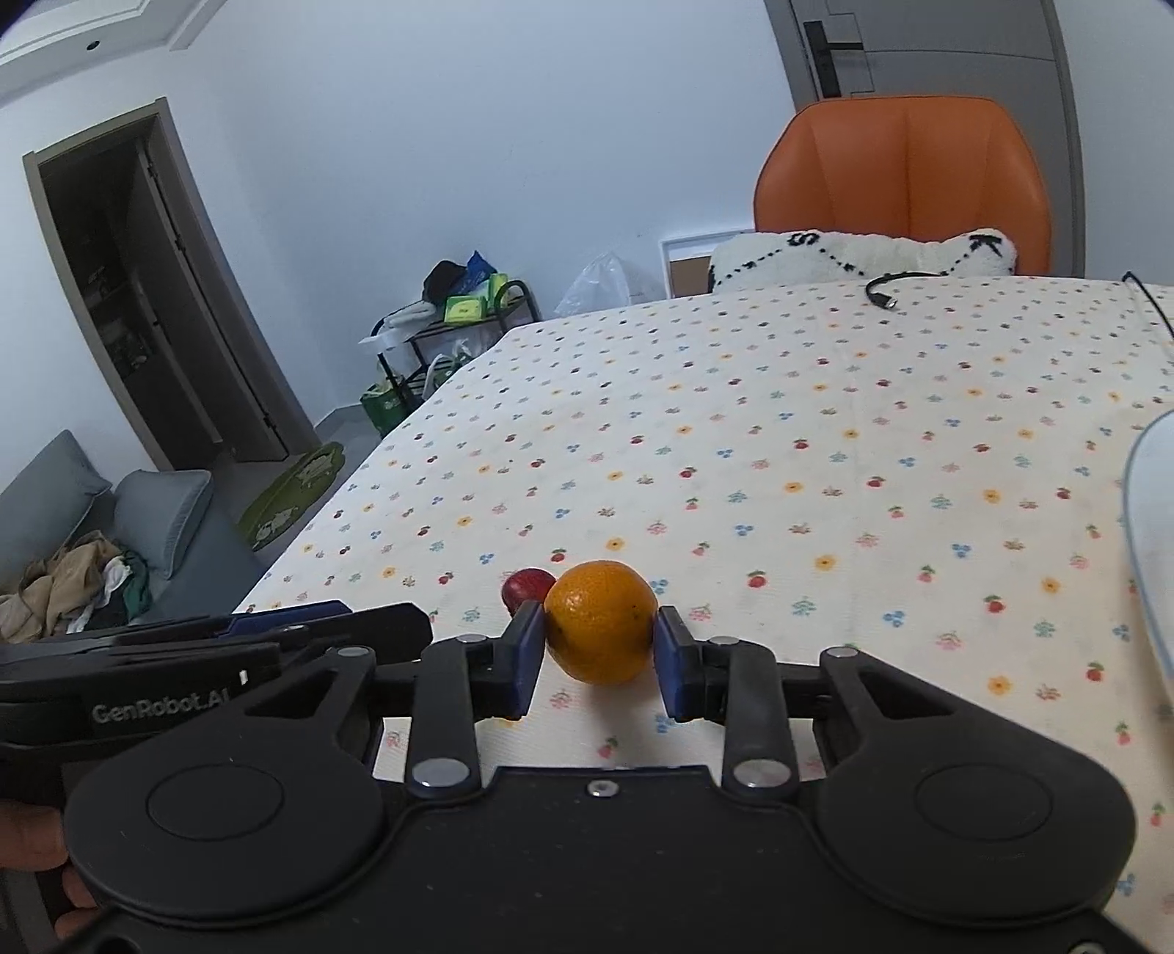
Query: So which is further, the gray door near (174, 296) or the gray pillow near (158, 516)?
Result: gray door
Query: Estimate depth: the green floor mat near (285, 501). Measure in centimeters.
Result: 215.3
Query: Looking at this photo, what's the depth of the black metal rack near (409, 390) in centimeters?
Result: 206.1
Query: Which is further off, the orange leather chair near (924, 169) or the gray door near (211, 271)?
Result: gray door
